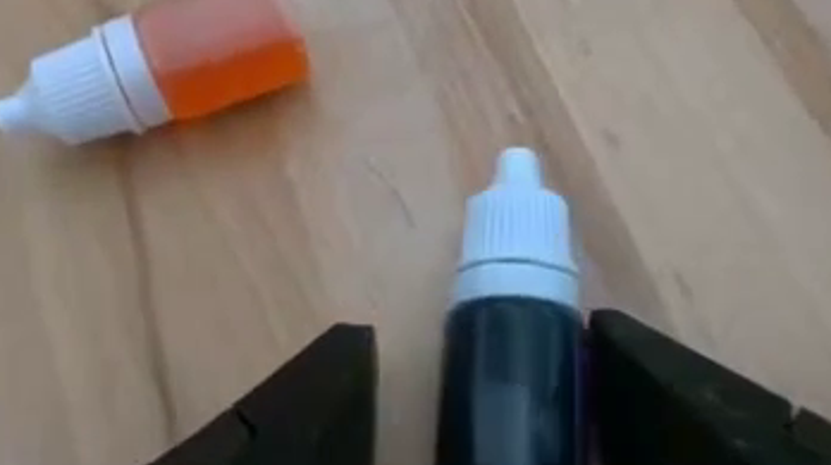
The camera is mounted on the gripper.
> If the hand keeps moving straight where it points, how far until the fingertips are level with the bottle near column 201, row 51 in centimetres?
2.2 cm
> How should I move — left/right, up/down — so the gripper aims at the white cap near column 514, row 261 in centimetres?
0.3 cm right; 1.3 cm up
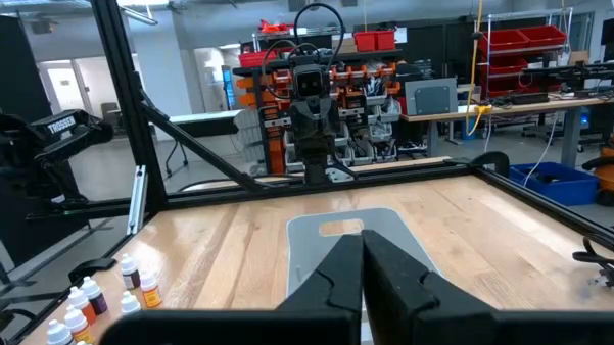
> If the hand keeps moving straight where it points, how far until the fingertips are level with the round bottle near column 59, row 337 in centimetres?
15.3 cm
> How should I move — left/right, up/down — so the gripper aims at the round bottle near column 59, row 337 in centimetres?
27.4 cm left; 19.6 cm down
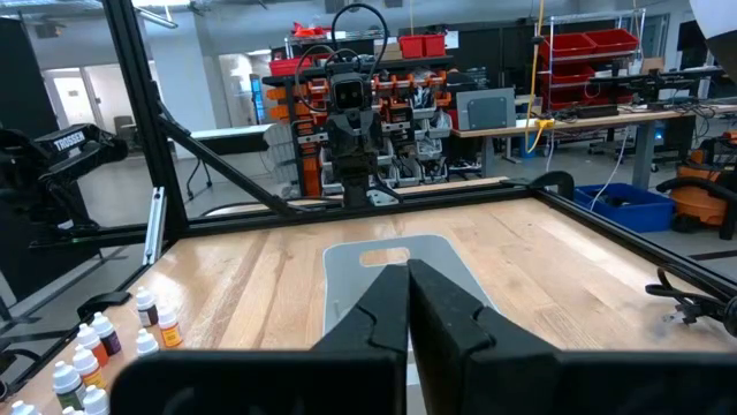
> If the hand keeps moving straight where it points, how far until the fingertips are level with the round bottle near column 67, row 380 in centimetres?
15.3 cm
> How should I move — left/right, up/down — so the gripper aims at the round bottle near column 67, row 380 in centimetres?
27.4 cm left; 19.6 cm down
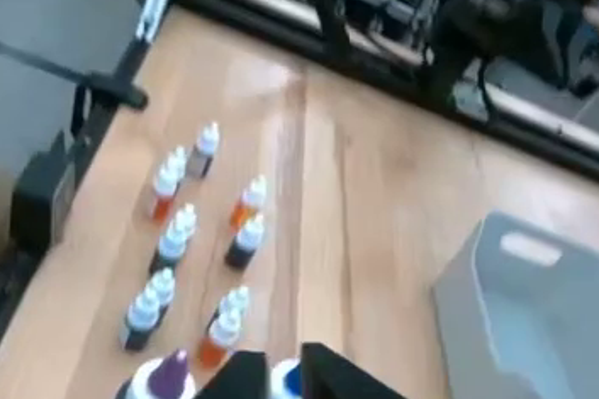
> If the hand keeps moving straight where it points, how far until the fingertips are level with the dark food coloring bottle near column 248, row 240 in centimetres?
28.7 cm
